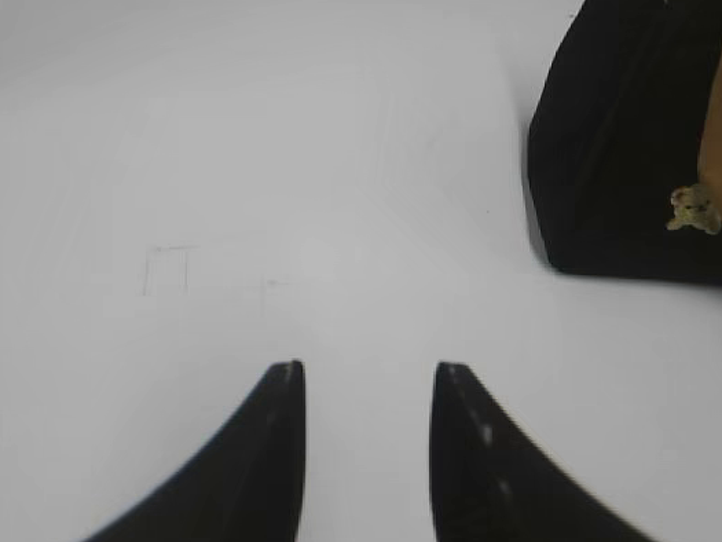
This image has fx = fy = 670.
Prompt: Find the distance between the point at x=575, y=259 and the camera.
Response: Somewhere near 34.3 cm.

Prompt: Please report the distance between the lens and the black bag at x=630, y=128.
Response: Depth: 29.0 cm.

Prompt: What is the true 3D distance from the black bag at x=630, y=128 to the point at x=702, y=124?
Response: roughly 2.8 cm

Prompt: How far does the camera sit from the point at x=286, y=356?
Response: 31.0 cm or so.

